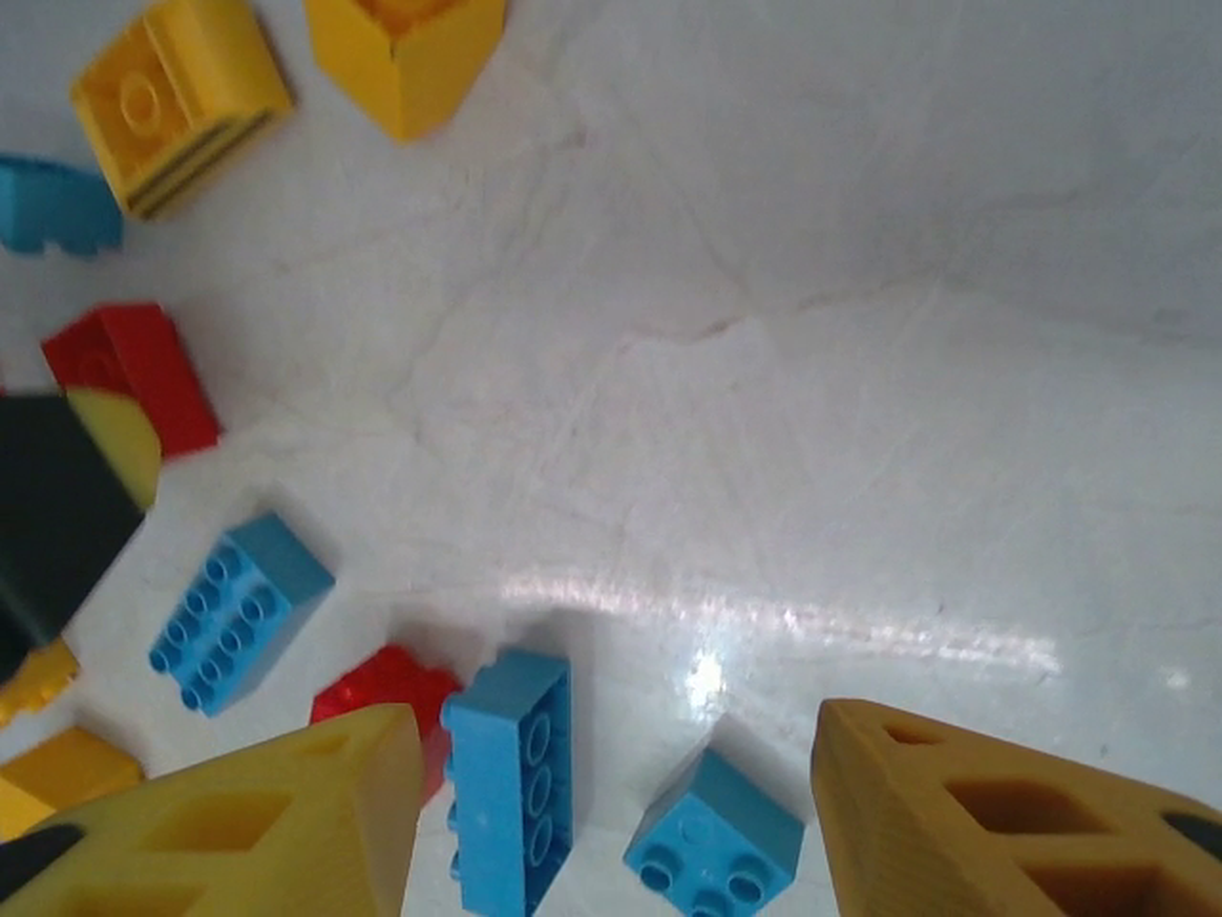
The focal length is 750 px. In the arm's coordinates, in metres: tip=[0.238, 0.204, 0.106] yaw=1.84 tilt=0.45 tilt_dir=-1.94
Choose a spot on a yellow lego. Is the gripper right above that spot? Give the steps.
Yellow lego: at (184, 86)
Where the gripper would land: (756, 534)
Gap right in the picture: about -0.138 m
Gap up in the picture: about 0.110 m
Picture right, in the arm's axes = (cos(yaw), sin(yaw)) = (cos(1.84), sin(1.84)) = (-0.266, 0.964)
Picture up, in the arm's axes = (-sin(yaw), cos(yaw)) = (-0.964, -0.266)
Move = gap right * picture right + gap up * picture up = -0.138 * (-0.266, 0.964) + 0.110 * (-0.964, -0.266) = (-0.069, -0.162) m
Target = tip + move = (0.238, 0.204) + (-0.069, -0.162) = (0.169, 0.042) m
Length of the move = sqrt((-0.069)^2 + (-0.162)^2) = 0.176 m
Lined up (within 0.02 m)? 0.176 >= 0.02, so no
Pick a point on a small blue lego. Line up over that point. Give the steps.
Small blue lego: at (715, 845)
Where the gripper would land: (756, 534)
Gap right in the picture: about -0.005 m
Gap up in the picture: about -0.074 m
Picture right, in the arm's axes = (cos(yaw), sin(yaw)) = (cos(1.84), sin(1.84)) = (-0.266, 0.964)
Picture up, in the arm's axes = (-sin(yaw), cos(yaw)) = (-0.964, -0.266)
Move = gap right * picture right + gap up * picture up = -0.005 * (-0.266, 0.964) + (-0.074) * (-0.964, -0.266) = (0.073, 0.015) m
Target = tip + move = (0.238, 0.204) + (0.073, 0.015) = (0.311, 0.219) m
Length of the move = sqrt(0.073^2 + 0.015^2) = 0.075 m
Lined up before moving (within 0.02 m)? 0.075 >= 0.02, so no
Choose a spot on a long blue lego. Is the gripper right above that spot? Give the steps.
Long blue lego: at (260, 581)
Where the gripper would land: (756, 534)
Gap right in the picture: about -0.141 m
Gap up in the picture: about -0.023 m
Picture right, in the arm's axes = (cos(yaw), sin(yaw)) = (cos(1.84), sin(1.84)) = (-0.266, 0.964)
Picture up, in the arm's axes = (-sin(yaw), cos(yaw)) = (-0.964, -0.266)
Move = gap right * picture right + gap up * picture up = -0.141 * (-0.266, 0.964) + (-0.023) * (-0.964, -0.266) = (0.060, -0.130) m
Target = tip + move = (0.238, 0.204) + (0.060, -0.130) = (0.298, 0.074) m
Length of the move = sqrt(0.060^2 + (-0.130)^2) = 0.143 m
Lined up (within 0.02 m)? 0.143 >= 0.02, so no
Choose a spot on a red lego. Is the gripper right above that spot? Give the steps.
Red lego: at (125, 348)
Where the gripper would land: (756, 534)
Gap right in the picture: about -0.177 m
Gap up in the picture: about 0.045 m
Picture right, in the arm's axes = (cos(yaw), sin(yaw)) = (cos(1.84), sin(1.84)) = (-0.266, 0.964)
Picture up, in the arm's axes = (-sin(yaw), cos(yaw)) = (-0.964, -0.266)
Move = gap right * picture right + gap up * picture up = -0.177 * (-0.266, 0.964) + 0.045 * (-0.964, -0.266) = (0.004, -0.183) m
Target = tip + move = (0.238, 0.204) + (0.004, -0.183) = (0.242, 0.021) m
Length of the move = sqrt(0.004^2 + (-0.183)^2) = 0.183 m
Lined up (within 0.02 m)? 0.183 >= 0.02, so no
